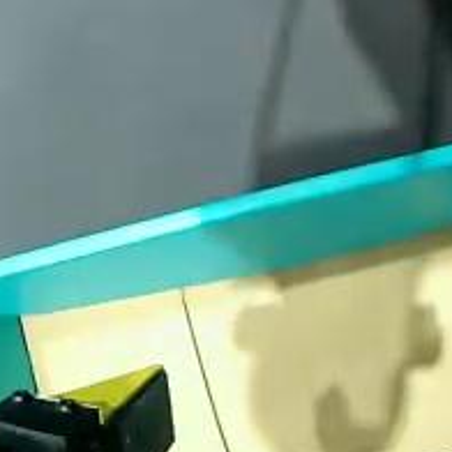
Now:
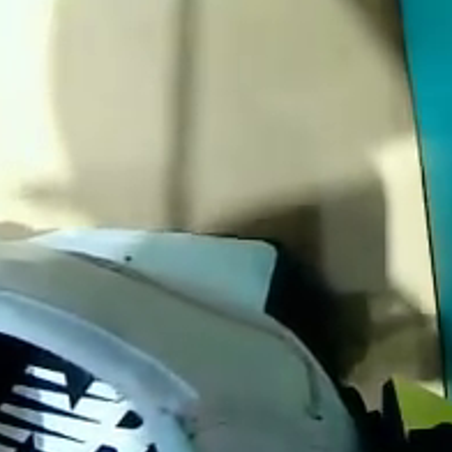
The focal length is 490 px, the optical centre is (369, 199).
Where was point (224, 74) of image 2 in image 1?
[416, 369]
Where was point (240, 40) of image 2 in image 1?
[420, 349]
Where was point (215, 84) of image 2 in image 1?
[412, 375]
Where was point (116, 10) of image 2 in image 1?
[343, 342]
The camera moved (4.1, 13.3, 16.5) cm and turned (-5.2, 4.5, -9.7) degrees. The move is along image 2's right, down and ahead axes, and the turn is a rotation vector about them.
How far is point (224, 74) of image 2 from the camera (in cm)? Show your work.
Match in image 1: (416, 369)
Lens distortion: too large to triangulate
Estimated depth ≈ 16.5 cm
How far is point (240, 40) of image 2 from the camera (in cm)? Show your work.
Match in image 1: (420, 349)
Lens distortion: too large to triangulate
Estimated depth ≈ 16.7 cm
